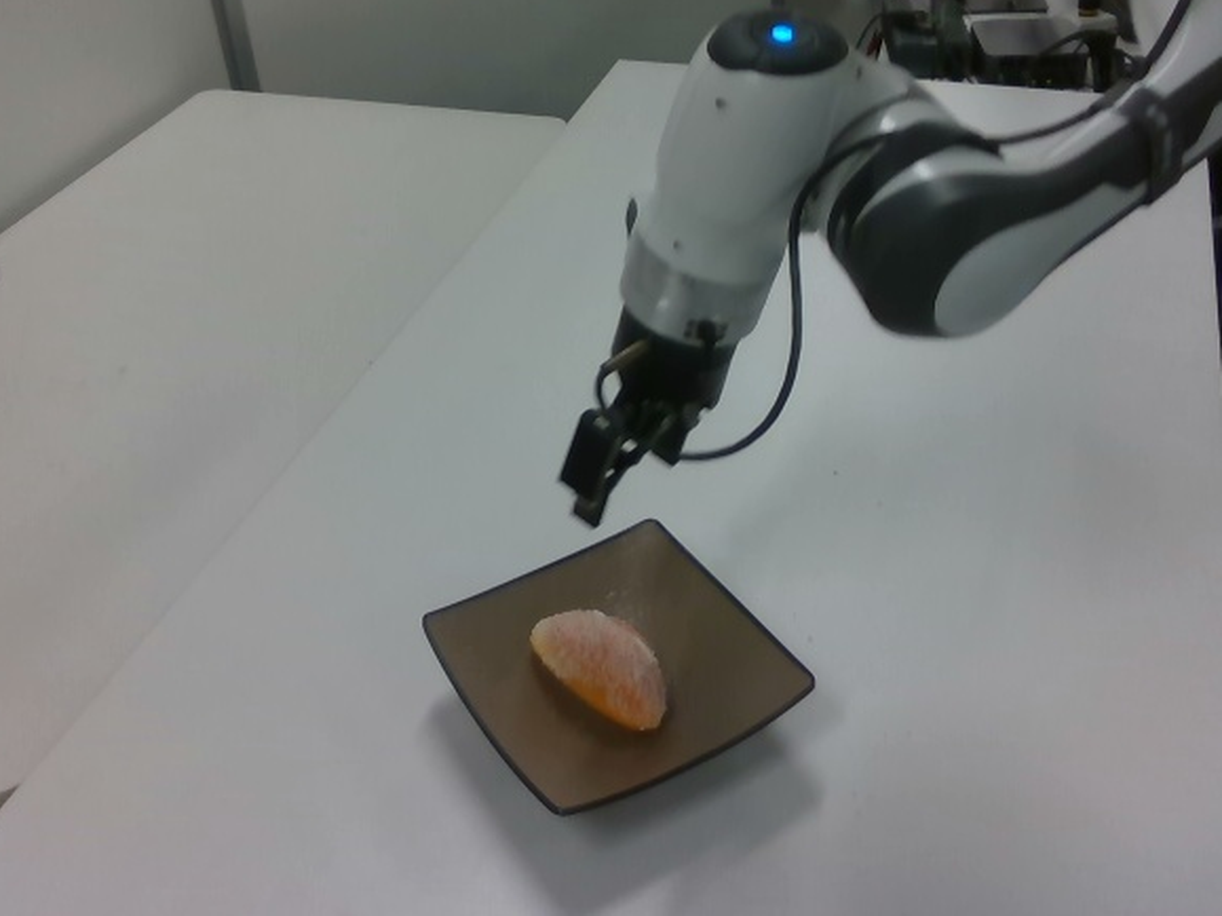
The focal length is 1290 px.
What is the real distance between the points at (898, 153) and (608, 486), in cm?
27.8
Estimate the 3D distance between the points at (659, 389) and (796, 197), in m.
0.153
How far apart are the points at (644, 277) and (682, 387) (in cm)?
7.9
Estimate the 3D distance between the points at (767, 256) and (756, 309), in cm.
4.0
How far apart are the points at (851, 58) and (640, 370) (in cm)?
22.0
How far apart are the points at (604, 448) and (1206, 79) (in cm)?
37.9
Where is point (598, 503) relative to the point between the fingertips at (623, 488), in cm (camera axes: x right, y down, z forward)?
-2.0, 0.6, -5.2
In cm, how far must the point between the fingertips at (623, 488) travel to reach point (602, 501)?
5.8
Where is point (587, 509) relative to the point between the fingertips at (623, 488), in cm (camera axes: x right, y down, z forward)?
-2.7, 1.1, -5.3
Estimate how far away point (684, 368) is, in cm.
76.9
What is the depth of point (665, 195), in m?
0.706
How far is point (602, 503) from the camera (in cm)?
84.0
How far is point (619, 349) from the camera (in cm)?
79.1
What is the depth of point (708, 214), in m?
0.688
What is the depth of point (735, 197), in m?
0.677
